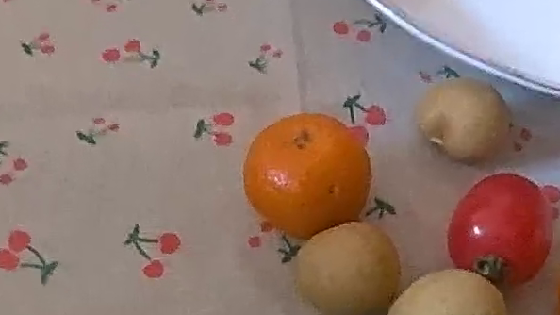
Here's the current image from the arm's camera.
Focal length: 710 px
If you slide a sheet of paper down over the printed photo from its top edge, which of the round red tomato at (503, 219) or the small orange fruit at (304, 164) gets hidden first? the small orange fruit
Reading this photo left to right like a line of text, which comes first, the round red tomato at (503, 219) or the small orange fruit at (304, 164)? the small orange fruit
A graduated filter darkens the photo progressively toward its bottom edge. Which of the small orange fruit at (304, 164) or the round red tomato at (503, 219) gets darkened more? the round red tomato
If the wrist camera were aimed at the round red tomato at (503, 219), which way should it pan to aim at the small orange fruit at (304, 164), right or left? left
